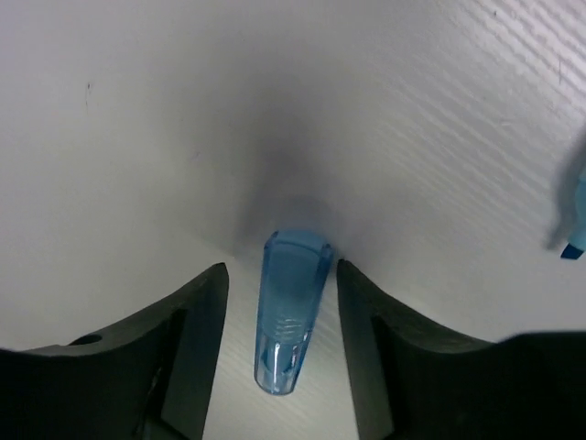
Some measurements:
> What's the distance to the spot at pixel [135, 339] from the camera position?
0.072m
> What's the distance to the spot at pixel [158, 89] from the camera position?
0.138m
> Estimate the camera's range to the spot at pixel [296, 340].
0.146m
